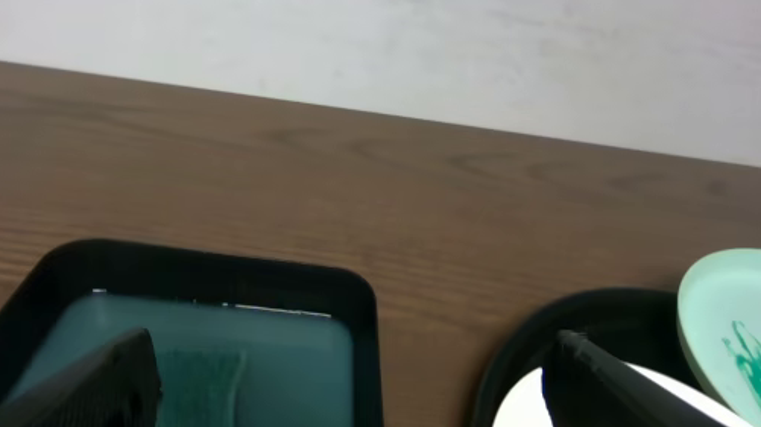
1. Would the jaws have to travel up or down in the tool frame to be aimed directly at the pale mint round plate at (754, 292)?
In the gripper's own frame, the vertical direction toward the pale mint round plate at (754, 292) is down.
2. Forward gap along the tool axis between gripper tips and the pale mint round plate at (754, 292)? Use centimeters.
The pale mint round plate at (754, 292) is 21.8 centimeters ahead.
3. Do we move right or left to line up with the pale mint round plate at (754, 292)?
I'd say right.
